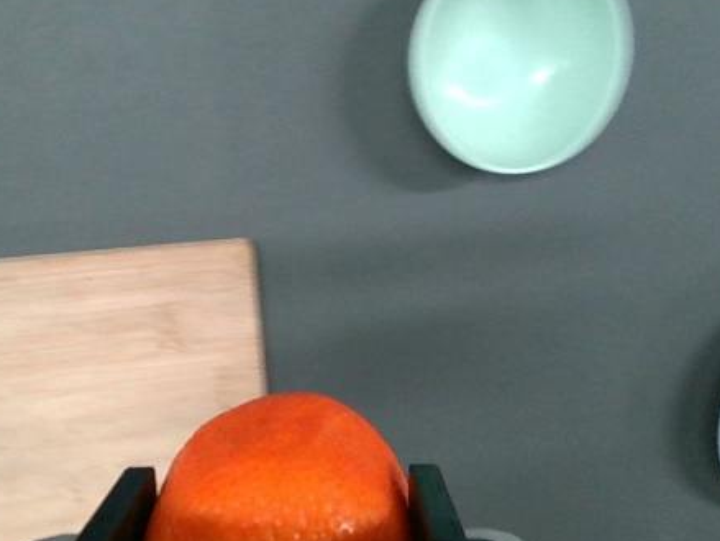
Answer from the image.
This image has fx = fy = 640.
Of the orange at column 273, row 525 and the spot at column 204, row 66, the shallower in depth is the orange at column 273, row 525.
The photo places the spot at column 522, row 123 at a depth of 0.43 metres.
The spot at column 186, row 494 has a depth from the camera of 0.14 metres.
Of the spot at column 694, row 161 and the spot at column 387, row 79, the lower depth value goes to the spot at column 387, row 79.
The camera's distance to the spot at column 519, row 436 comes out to 0.52 metres.
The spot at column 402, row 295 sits 0.46 metres from the camera.
